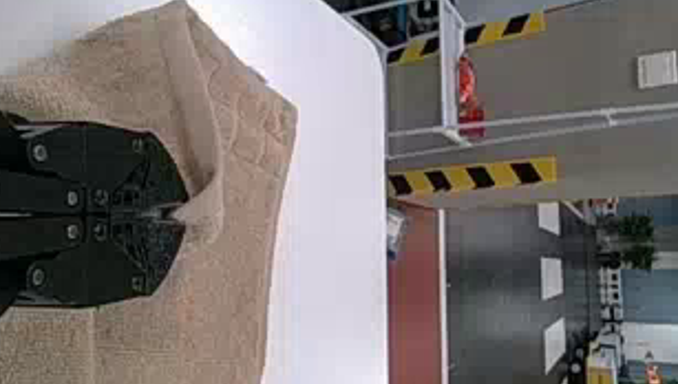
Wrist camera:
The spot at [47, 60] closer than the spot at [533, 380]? yes
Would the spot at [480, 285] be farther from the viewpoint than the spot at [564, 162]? yes
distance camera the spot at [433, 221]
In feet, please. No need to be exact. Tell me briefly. The camera is 10 ft from the spot at [433, 221].
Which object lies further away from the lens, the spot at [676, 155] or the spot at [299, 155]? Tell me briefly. Probably the spot at [676, 155].
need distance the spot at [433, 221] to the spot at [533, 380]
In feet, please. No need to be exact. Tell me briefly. Around 11 ft, point to point.
